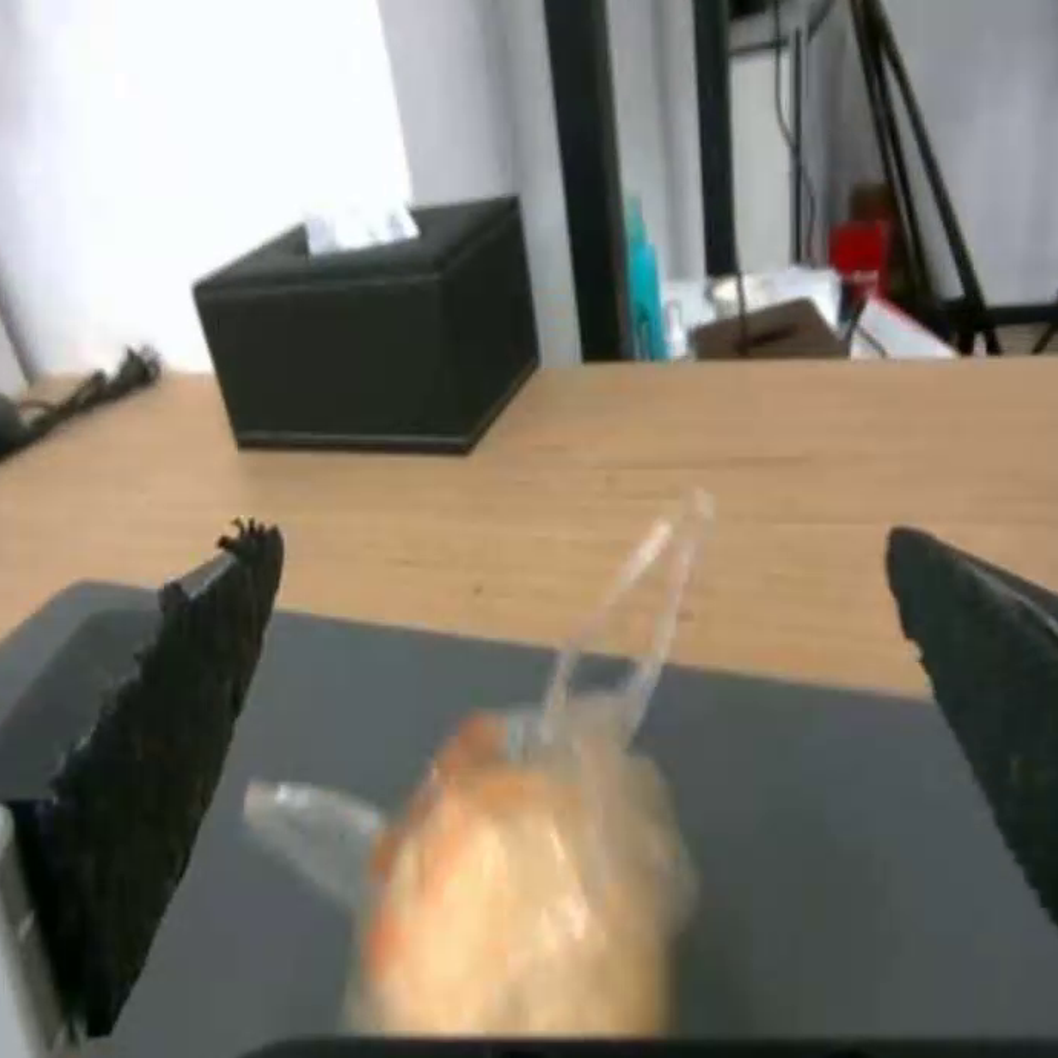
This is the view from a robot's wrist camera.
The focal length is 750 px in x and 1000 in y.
> At what distance from the camera does the black box near (387,347) appear, in inches?
18.6
> Let me know the length of the black box near (387,347). Report lengths in inches.
9.0
